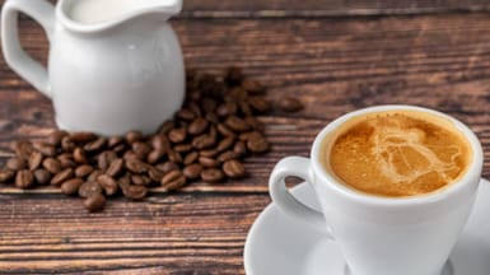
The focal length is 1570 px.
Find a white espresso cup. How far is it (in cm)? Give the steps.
Position in the image: (382, 223)
Edge pixels: (273, 175), (456, 241)
Span in pixels = √((456 − 273)² + (241 − 175)²) = 195 px
Real span ≈ 7.4 cm
Distance = focal length × real span ÷ span in pixels = 1570 × 7.4 ÷ 195 = 59.6 cm
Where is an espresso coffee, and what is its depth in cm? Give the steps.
Position in the image: (399, 153)
Edge pixels: (325, 154), (472, 153)
Span in pixels = √((472 − 325)² + (154 − 153)²) = 147 px
Real span ≈ 5.7 cm
Distance = focal length × real span ÷ span in pixels = 1570 × 5.7 ÷ 147 = 60.9 cm
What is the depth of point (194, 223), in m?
0.691
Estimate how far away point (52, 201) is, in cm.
70.7
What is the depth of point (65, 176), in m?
0.713
